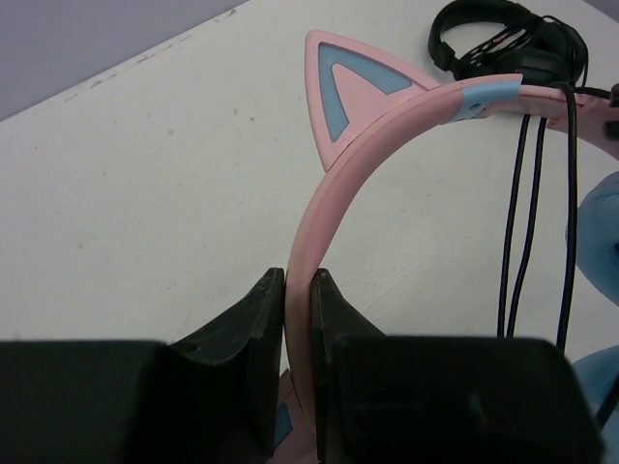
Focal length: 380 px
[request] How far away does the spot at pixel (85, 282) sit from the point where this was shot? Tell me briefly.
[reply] Approximately 41.5 centimetres.
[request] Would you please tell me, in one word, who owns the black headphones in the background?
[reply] Unknown
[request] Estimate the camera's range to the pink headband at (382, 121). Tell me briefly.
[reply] 12.6 centimetres or so.
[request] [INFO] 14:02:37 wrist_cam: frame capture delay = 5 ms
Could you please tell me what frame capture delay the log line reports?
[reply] The log line reports a frame capture delay of 5 ms.
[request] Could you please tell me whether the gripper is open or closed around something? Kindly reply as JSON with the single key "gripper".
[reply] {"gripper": "closed"}
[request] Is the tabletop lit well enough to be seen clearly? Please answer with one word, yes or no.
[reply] Yes
